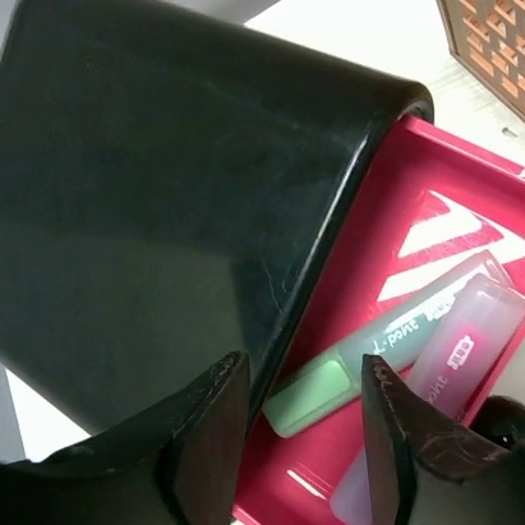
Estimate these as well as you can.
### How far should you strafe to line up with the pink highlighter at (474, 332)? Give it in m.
0.054 meters right.

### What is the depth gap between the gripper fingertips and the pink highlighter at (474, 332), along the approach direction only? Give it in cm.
Approximately 1.3 centimeters.

